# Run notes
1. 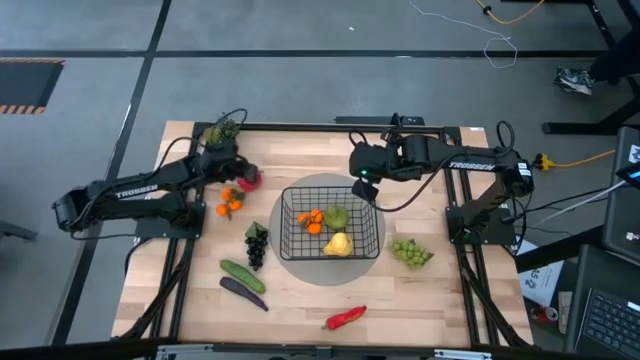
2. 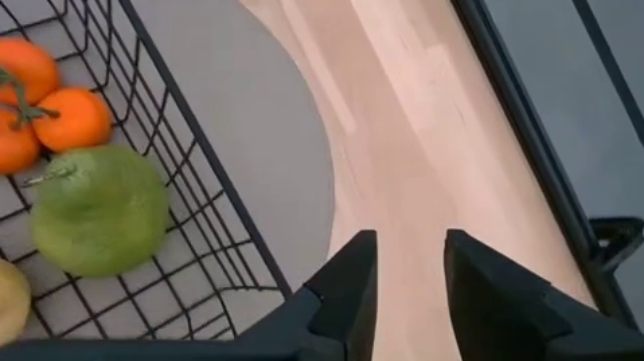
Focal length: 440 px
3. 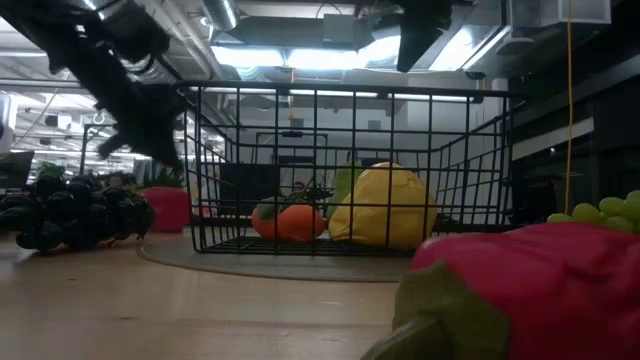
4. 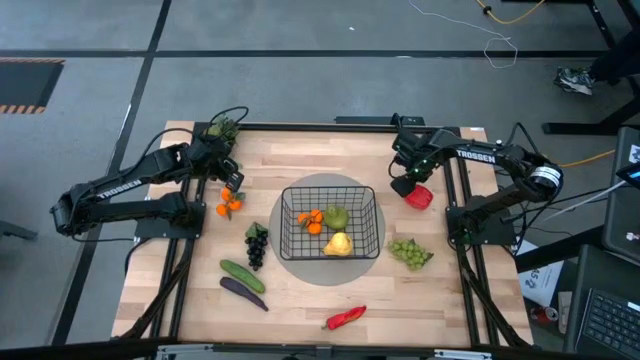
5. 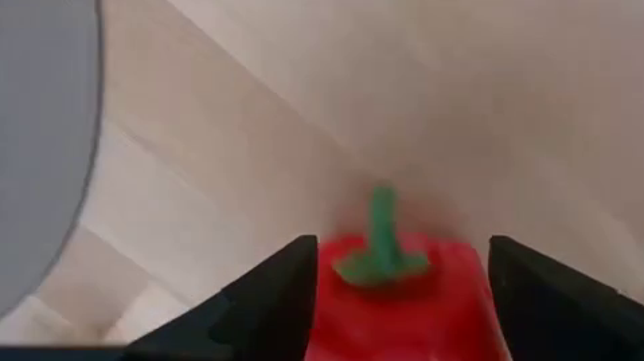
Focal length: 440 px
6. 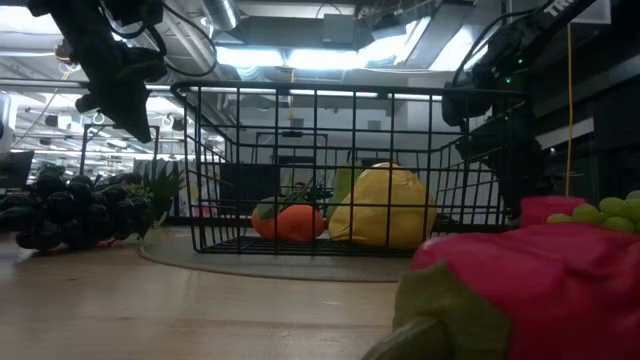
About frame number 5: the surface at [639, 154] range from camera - 13.2 centimetres
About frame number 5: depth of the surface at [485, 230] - 15.0 centimetres
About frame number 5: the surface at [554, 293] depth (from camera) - 7.2 centimetres
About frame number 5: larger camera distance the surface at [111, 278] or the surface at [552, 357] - The surface at [111, 278]
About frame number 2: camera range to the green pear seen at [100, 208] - 24.3 centimetres
